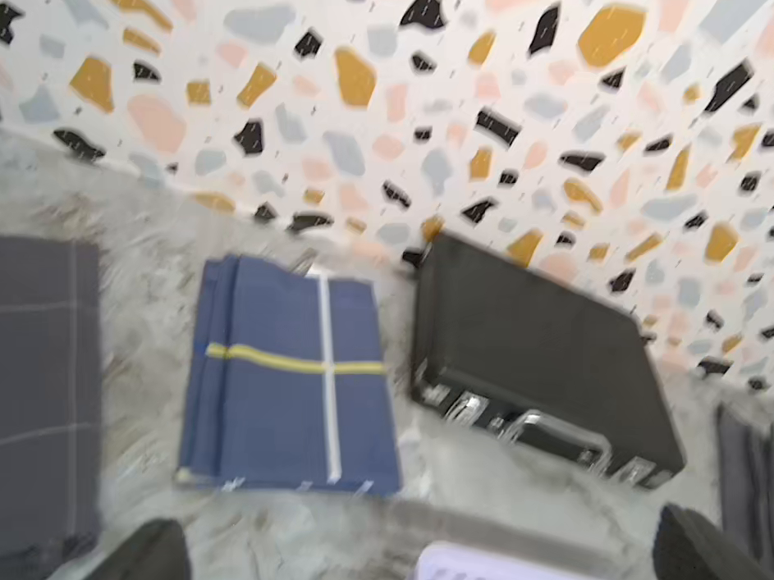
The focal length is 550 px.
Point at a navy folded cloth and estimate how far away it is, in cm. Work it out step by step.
Pixel: (292, 381)
Opposite edges: (288, 489), (298, 272)
Size in the image = √((298 - 288)² + (489 - 272)²) = 217 px
True size ≈ 19.2 cm
Distance from the camera = focal length × true size / size in the image = 550 × 19.2 / 217 = 48.7 cm
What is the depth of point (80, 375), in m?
0.384
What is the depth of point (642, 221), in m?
0.664
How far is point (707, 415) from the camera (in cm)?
74.7
